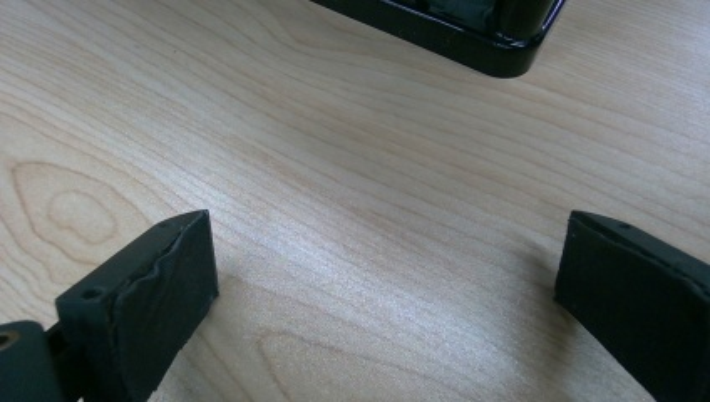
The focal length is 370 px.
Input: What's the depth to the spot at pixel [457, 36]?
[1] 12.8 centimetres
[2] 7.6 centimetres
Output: 1
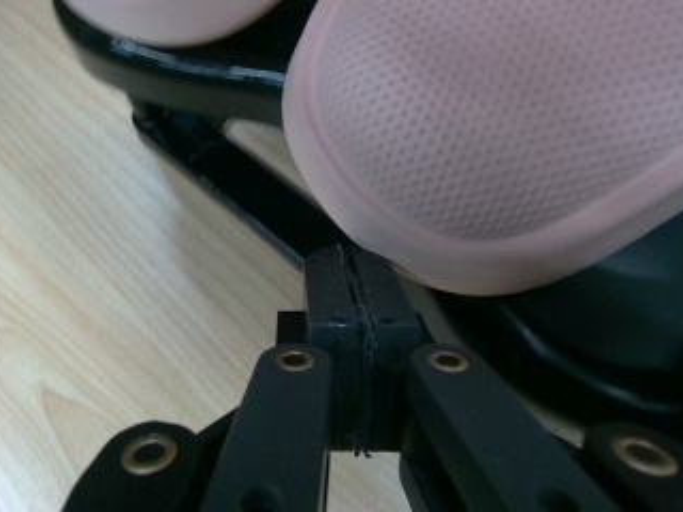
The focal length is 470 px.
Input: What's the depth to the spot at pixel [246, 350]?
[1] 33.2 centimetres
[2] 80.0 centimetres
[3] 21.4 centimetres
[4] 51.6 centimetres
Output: 3
